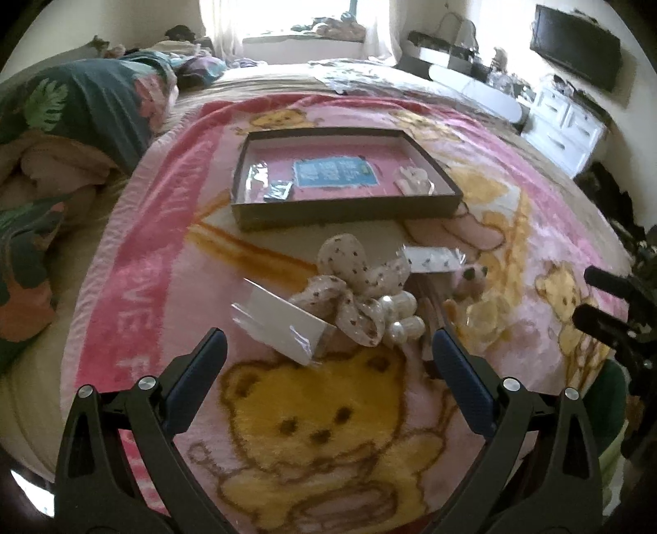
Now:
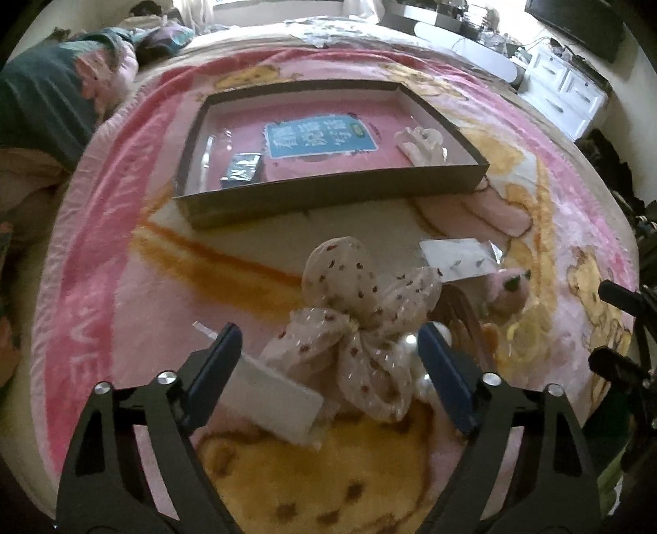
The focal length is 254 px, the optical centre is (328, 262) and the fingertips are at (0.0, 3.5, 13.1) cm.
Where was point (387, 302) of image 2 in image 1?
[372, 277]
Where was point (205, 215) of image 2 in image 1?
[250, 220]
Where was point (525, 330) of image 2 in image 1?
[482, 309]
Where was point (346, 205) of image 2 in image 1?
[351, 221]
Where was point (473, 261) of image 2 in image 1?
[441, 260]
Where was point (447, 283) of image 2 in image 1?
[418, 273]
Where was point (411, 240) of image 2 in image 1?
[396, 247]
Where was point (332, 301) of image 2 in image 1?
[335, 273]
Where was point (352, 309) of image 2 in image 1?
[348, 280]
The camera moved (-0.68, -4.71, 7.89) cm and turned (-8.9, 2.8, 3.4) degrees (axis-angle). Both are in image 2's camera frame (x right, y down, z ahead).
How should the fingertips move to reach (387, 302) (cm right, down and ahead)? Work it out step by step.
Same point in image 1: (372, 277)
Lens distortion: small
Corrected for the turn = (372, 277) rotated by (8.9, -2.8, -3.4) degrees = (359, 235)
Shift in y = 235 - 302 = -67 px
Pixels from centre = 235 - 262 = -27 px
Depth = (focal length * move down - pixels from centre * move ahead) / shift = (254 * (-4.71) - (-27) * 7.89) / (-67) = (-1196.34 - (-213.03)) / (-67) = -983.31 / (-67) = 14.7 cm
Right of the camera = (x - centre x) * depth / focal length = (387 - 328) * 14.7 / 254 = 3.4 cm
Down from the camera = (y - centre y) * depth / focal length = (302 - 262) * 14.7 / 254 = 2.3 cm
Offset = (right, down, depth) - fingertips = (3.4, 2.3, 14.7) - (0.0, 3.5, 13.1) = (3.4, -1.2, 1.6) cm
Between the fingers? no
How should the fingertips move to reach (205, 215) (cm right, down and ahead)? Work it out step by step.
Same point in image 1: (250, 220)
Lens distortion: too large to triangulate
Estimated depth ≈ 18.2 cm
Right of the camera ≈ -9.8 cm
Down from the camera ≈ -3.7 cm
Offset = (right, down, depth) - fingertips = (-9.8, -3.7, 18.2) - (0.0, 3.5, 13.1) = (-9.8, -7.2, 5.1) cm
Between the fingers? no
